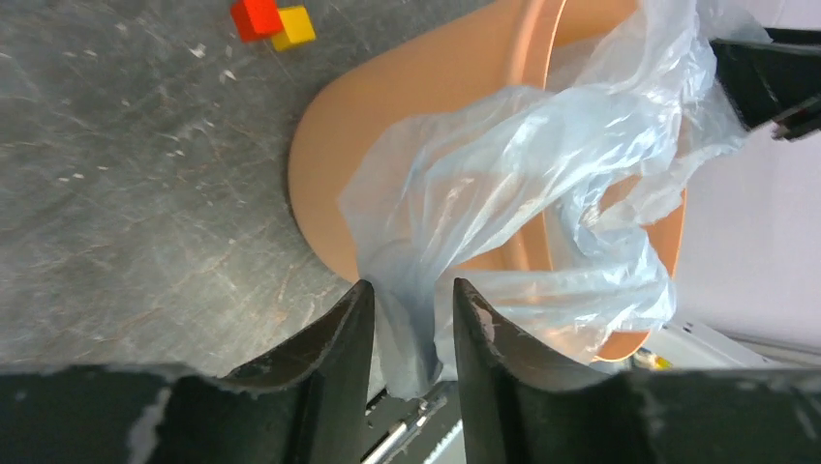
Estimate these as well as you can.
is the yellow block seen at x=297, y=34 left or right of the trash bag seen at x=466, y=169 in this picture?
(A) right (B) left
(B) left

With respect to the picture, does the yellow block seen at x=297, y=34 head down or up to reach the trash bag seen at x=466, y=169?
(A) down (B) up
(A) down

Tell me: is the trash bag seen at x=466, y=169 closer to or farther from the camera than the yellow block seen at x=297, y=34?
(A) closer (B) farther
(A) closer

